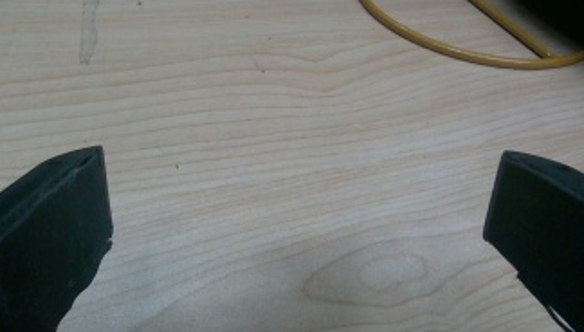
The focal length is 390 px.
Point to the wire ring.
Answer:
(465, 15)

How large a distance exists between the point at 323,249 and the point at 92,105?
0.403ft

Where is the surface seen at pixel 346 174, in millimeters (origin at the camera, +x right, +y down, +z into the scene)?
(22, 3, 164)

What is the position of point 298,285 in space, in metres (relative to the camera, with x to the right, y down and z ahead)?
(0.002, 0.039, 0.131)

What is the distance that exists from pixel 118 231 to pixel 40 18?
0.161m

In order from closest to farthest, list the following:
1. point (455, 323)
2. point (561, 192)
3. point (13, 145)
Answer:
point (561, 192) < point (455, 323) < point (13, 145)

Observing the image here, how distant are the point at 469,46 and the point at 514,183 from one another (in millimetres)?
179

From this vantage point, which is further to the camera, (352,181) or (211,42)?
(211,42)

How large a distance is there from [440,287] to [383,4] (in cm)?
19.5

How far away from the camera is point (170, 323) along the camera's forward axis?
0.118 meters

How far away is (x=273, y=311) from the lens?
12.5 centimetres

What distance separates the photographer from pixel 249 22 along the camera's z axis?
0.233 metres

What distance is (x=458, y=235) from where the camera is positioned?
5.97 inches

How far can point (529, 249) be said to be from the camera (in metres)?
0.086

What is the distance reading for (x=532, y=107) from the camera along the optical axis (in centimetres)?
20.8

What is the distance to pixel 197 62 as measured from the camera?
203mm

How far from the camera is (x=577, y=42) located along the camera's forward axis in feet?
0.836

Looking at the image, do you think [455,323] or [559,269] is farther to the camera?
[455,323]
